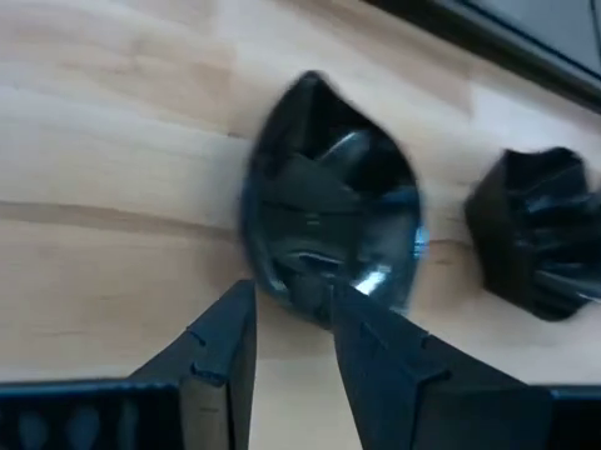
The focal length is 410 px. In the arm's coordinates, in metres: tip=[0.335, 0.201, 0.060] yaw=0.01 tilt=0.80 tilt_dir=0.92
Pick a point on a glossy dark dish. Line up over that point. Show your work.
Glossy dark dish: at (329, 218)
Where the gripper would land: (218, 308)
Offset right in the image ~ 0.036 m
Offset up in the image ~ 0.035 m
Image right, in the arm's axes = (cos(yaw), sin(yaw)) = (cos(0.01), sin(0.01)) = (1.000, 0.010)
Image up, in the arm's axes = (-sin(yaw), cos(yaw)) = (-0.010, 1.000)
Move = offset right * image right + offset up * image up = 0.036 * (1.000, 0.010) + 0.035 * (-0.010, 1.000) = (0.036, 0.035) m
Target = tip + move = (0.335, 0.201) + (0.036, 0.035) = (0.371, 0.236) m
Length of the move = sqrt(0.036**2 + 0.035**2) = 0.050 m
Lined up already (within 0.02 m)? 0.050 >= 0.02, so no
